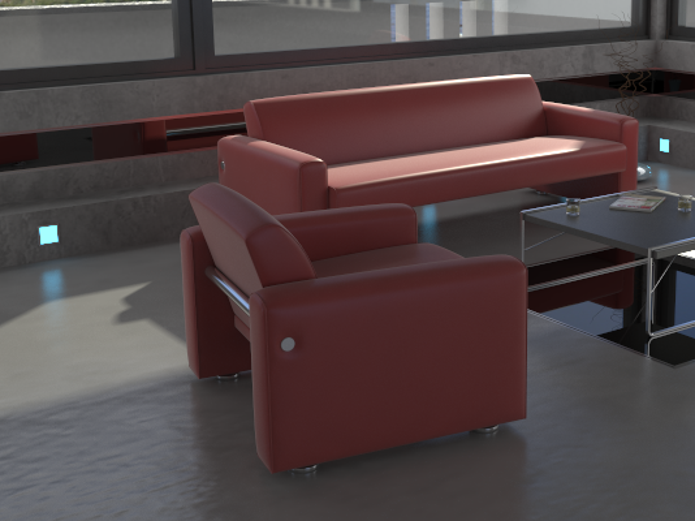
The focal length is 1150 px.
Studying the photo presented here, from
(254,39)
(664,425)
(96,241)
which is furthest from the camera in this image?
(254,39)

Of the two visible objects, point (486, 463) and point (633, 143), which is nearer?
point (486, 463)

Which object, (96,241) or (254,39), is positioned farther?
(254,39)

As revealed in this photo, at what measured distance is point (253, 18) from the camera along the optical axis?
7852 mm

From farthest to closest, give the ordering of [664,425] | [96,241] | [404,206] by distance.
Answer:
1. [96,241]
2. [404,206]
3. [664,425]

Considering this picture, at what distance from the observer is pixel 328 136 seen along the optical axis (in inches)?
283

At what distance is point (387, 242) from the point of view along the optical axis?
5125 millimetres

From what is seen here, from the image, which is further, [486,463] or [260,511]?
[486,463]

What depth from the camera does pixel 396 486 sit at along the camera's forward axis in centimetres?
404

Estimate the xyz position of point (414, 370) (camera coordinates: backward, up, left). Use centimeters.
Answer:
(-417, -39, -24)

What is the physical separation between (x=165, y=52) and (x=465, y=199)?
7.60 feet

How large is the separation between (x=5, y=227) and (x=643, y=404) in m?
3.92

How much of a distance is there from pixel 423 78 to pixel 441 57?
0.73 ft

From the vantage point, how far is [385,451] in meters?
4.30

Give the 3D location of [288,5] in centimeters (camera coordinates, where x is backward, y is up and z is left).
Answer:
(-797, 176, 41)

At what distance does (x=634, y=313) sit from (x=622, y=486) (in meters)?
1.90

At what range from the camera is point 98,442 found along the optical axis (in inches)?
177

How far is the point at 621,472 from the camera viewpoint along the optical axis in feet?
13.3

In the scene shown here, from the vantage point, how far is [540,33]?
9127 millimetres

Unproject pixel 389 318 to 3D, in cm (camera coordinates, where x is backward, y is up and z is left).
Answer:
(-408, -20, -15)

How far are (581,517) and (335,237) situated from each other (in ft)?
5.81

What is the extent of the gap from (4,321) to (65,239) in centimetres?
119

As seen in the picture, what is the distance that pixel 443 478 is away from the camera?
4072 mm
